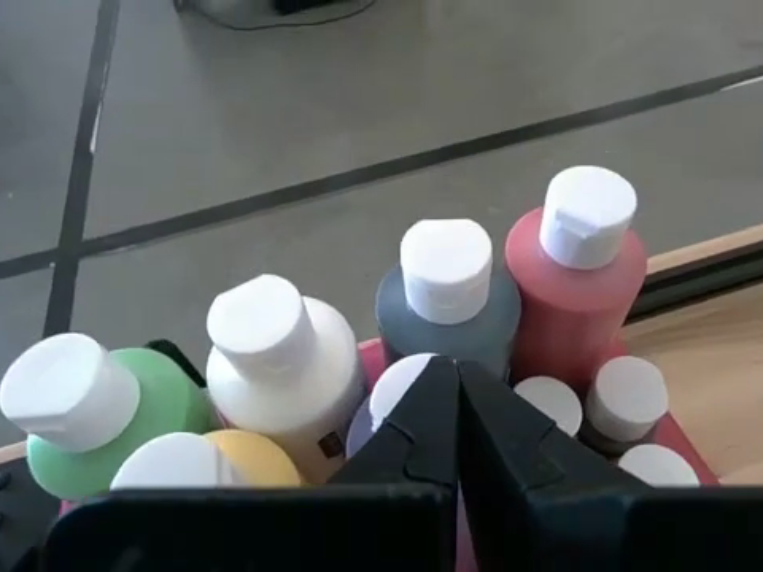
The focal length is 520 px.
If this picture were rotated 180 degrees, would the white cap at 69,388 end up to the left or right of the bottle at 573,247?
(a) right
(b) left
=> a
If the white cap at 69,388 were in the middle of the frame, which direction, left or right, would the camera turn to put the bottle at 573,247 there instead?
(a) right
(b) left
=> a
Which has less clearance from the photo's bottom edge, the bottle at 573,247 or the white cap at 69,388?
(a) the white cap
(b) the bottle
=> a
